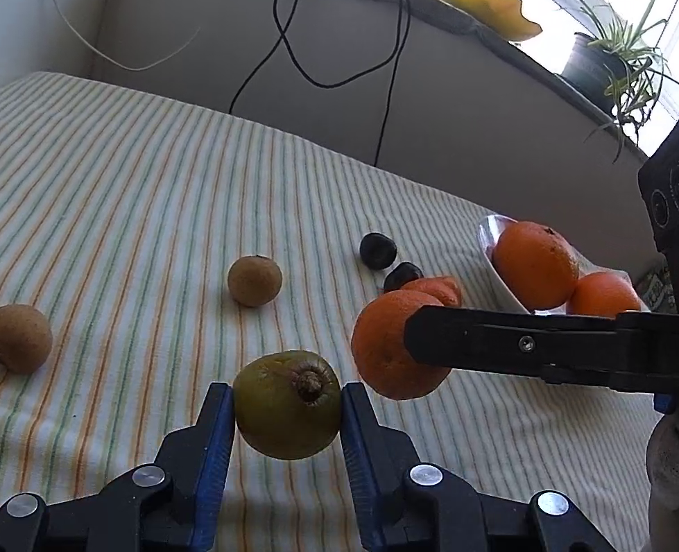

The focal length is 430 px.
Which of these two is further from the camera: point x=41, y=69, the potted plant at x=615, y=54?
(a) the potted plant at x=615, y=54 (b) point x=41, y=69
(a)

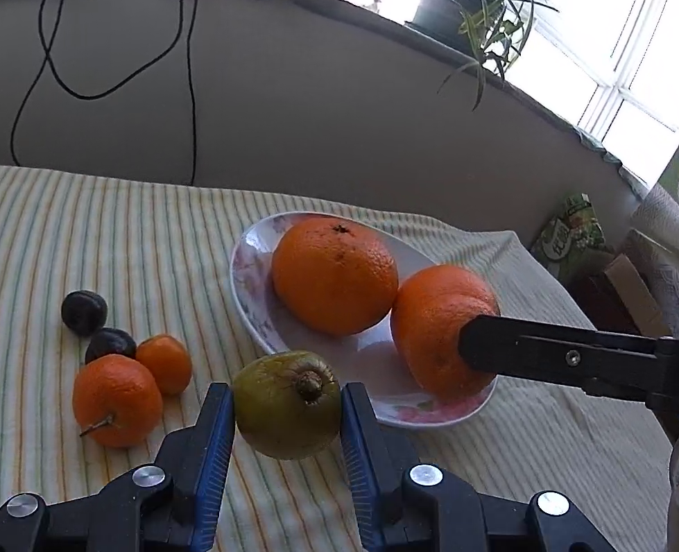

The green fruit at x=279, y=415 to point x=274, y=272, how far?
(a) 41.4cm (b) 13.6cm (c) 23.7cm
(b)

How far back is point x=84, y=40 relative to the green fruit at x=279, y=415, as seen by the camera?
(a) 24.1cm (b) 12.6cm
(a)

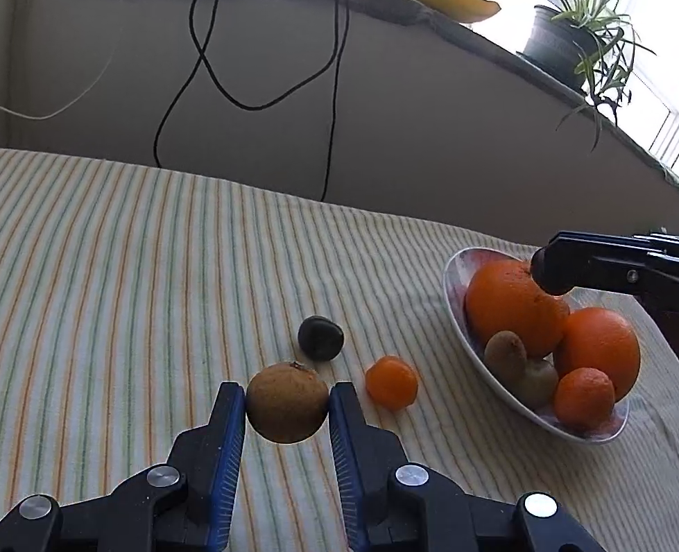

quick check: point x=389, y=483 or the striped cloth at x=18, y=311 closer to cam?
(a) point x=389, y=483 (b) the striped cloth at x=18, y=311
(a)

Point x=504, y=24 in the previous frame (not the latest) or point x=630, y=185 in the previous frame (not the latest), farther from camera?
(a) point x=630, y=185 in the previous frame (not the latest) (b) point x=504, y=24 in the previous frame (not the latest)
(a)

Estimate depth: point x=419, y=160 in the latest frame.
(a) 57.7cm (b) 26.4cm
(a)

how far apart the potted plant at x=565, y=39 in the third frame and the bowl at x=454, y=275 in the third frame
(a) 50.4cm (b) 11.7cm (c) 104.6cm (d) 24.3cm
(a)

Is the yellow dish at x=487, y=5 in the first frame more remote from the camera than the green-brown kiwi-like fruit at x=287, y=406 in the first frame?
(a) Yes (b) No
(a)

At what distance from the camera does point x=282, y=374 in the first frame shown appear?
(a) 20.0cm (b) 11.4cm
(b)

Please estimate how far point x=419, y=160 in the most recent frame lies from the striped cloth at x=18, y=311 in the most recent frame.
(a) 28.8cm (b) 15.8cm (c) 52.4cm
(c)

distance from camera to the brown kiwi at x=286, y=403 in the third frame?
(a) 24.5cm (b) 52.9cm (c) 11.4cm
(c)

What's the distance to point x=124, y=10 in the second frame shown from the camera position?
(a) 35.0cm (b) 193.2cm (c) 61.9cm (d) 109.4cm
(a)

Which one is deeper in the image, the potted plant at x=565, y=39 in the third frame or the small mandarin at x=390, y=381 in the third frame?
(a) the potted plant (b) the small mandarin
(a)

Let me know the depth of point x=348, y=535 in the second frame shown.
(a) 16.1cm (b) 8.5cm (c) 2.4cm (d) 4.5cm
(a)

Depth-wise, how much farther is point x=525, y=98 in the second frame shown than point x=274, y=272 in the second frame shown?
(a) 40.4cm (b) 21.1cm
(a)

